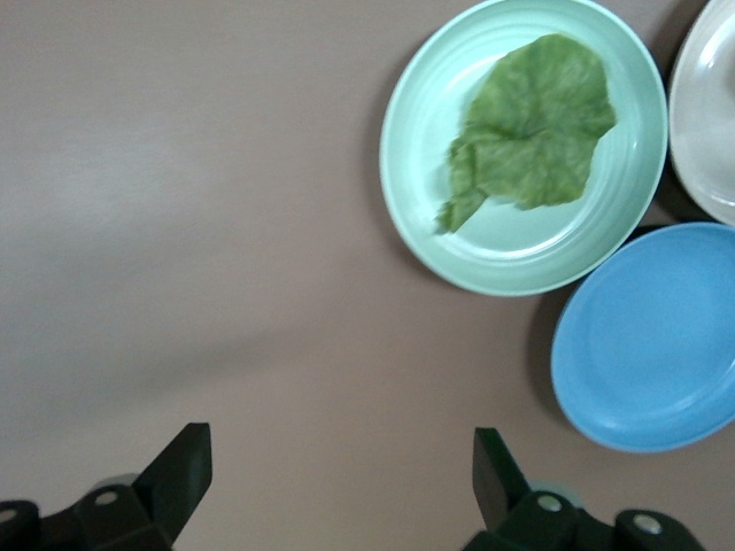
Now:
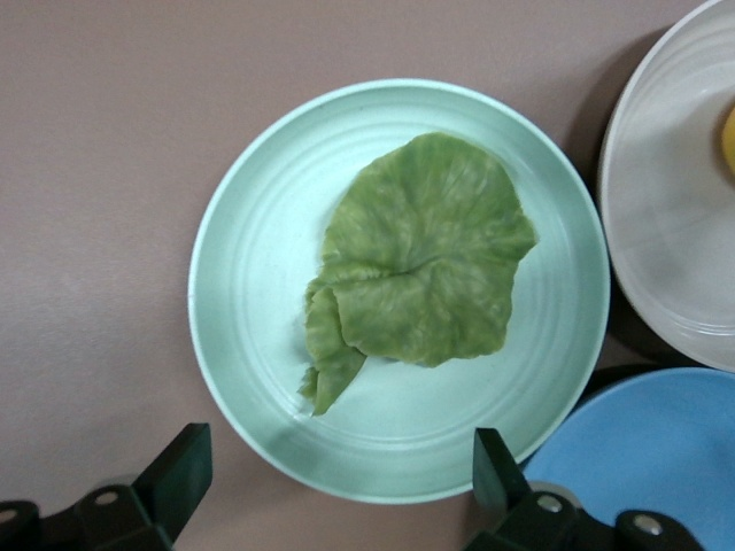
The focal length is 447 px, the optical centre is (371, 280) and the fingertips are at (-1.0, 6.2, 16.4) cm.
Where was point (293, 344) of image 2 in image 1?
[436, 185]
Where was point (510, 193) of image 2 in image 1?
[602, 85]
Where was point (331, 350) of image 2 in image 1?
[465, 189]
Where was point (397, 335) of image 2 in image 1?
[512, 181]
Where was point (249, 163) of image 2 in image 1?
[429, 50]
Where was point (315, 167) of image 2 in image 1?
[466, 55]
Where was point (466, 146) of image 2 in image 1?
[578, 46]
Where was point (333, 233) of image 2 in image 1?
[476, 105]
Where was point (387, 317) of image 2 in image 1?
[507, 167]
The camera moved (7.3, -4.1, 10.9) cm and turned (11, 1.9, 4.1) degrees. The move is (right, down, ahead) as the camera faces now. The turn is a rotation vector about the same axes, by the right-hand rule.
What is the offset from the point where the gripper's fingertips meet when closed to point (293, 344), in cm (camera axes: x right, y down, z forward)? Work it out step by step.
Match in image 1: (436, 185)
Lens distortion: small
Corrected for the turn = (436, 185) rotated by (-11, -1.9, -4.1) degrees = (416, 269)
Disparity in x = 416 - 293 = 123 px
Pixels from centre = 416 - 371 = 45 px
Depth = (focal length * move right - pixels from centre * move ahead) / disparity = (447 * 7.3 - 45 * 10.9) / 123 = (3263.1 - 490.5) / 123 = 2772.6 / 123 = 22.5 cm
Right of the camera = (x - centre x) * depth / focal length = (293 - 371) * 22.5 / 447 = -3.9 cm
Down from the camera = (y - centre y) * depth / focal length = (344 - 280) * 22.5 / 447 = 3.2 cm
Offset = (right, down, depth) - fingertips = (-3.9, 3.2, 22.5) - (-1.0, 6.2, 16.4) = (-2.9, -3.0, 6.1) cm
Would the fingertips close on that exact spot? no
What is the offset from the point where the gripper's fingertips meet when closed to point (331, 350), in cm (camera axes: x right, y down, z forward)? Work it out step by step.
Match in image 1: (465, 189)
Lens distortion: small
Corrected for the turn = (465, 189) rotated by (-11, -1.9, -4.1) degrees = (444, 271)
Disparity in x = 444 - 331 = 113 px
Pixels from centre = 444 - 371 = 73 px
Depth = (focal length * move right - pixels from centre * move ahead) / disparity = (447 * 7.3 - 73 * 10.9) / 113 = (3263.1 - 795.7) / 113 = 2467.4 / 113 = 21.8 cm
Right of the camera = (x - centre x) * depth / focal length = (331 - 371) * 21.8 / 447 = -2.0 cm
Down from the camera = (y - centre y) * depth / focal length = (350 - 280) * 21.8 / 447 = 3.4 cm
Offset = (right, down, depth) - fingertips = (-2.0, 3.4, 21.8) - (-1.0, 6.2, 16.4) = (-1.0, -2.8, 5.4) cm
Would the fingertips close on that exact spot? no
